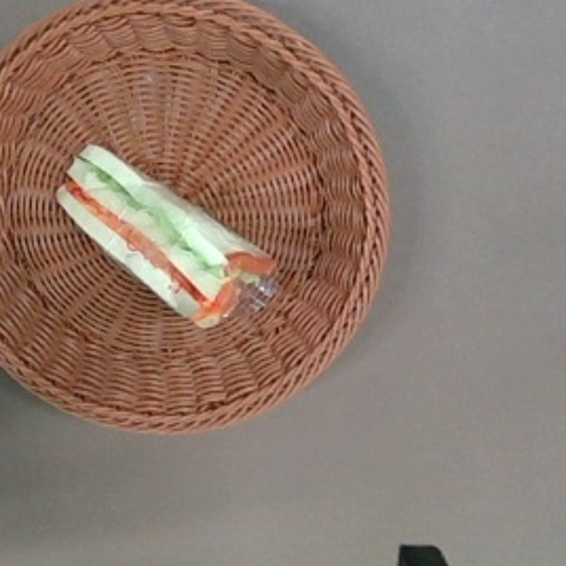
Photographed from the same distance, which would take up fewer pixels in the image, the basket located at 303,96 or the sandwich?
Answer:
The sandwich.
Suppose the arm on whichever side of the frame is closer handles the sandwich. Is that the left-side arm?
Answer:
Yes.
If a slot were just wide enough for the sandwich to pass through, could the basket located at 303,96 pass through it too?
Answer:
No.
